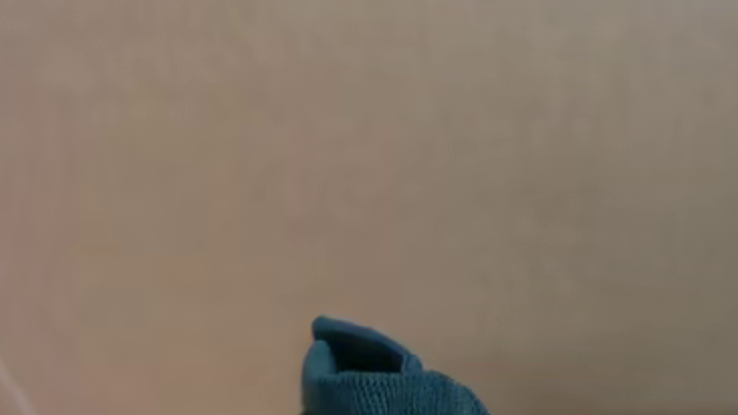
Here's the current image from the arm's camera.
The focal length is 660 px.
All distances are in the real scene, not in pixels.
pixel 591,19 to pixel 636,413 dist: 26.1 centimeters
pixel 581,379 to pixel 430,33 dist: 23.7 centimeters
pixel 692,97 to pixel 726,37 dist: 3.2 centimeters
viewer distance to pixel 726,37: 28.6 centimeters
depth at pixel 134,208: 41.0 centimeters
